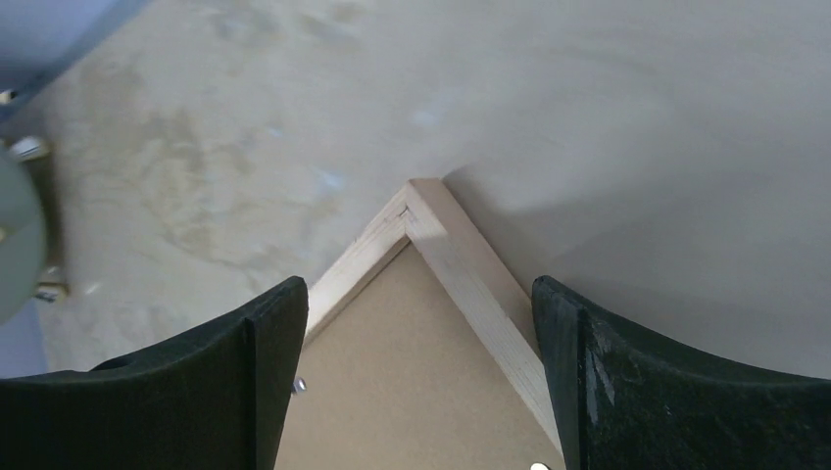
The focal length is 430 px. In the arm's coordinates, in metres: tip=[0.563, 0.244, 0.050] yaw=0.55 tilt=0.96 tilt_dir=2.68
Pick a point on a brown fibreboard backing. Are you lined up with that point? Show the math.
Brown fibreboard backing: pixel (411, 403)
Going straight down, the gripper lands at: (436, 280)
Gap right in the image ≈ -0.024 m
Gap up in the image ≈ -0.063 m
Image right, in the arm's axes = (cos(yaw), sin(yaw)) = (cos(0.55), sin(0.55)) = (0.853, 0.523)
Image up, in the arm's axes = (-sin(yaw), cos(yaw)) = (-0.523, 0.853)
Move = gap right × image right + gap up × image up = -0.024 × (0.853, 0.523) + (-0.063) × (-0.523, 0.853) = (0.012, -0.066) m
Goal = tip + move = (0.563, 0.244) + (0.012, -0.066) = (0.575, 0.178) m
Distance to move = √(0.012² + (-0.066)²) = 0.067 m
Lined up (within 0.02 m)? 0.067 ≥ 0.02, so no
